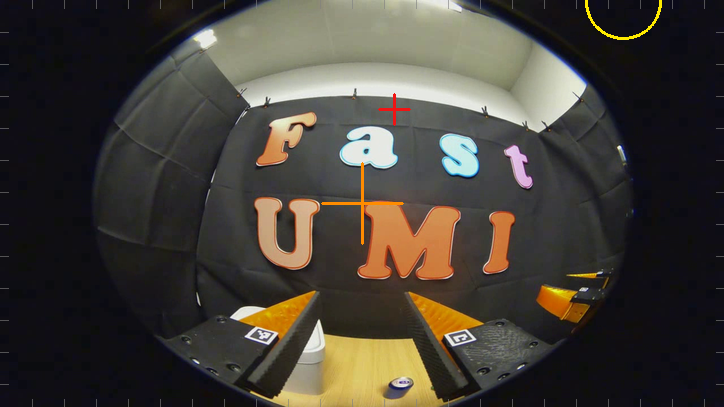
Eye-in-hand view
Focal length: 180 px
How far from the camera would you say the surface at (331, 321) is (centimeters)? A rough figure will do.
62 centimeters
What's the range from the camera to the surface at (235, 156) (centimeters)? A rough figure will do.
74 centimeters
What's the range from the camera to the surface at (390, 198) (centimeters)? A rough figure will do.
67 centimeters
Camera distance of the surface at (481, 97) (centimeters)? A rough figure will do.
72 centimeters
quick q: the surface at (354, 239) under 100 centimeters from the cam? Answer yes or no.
yes
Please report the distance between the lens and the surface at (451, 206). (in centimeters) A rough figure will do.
65 centimeters
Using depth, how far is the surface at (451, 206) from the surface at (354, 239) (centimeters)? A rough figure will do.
40 centimeters
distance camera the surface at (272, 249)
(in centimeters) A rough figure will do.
66 centimeters
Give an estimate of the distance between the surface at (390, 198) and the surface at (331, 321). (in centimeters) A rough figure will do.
64 centimeters
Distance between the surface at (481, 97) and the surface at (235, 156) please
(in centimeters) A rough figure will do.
147 centimeters
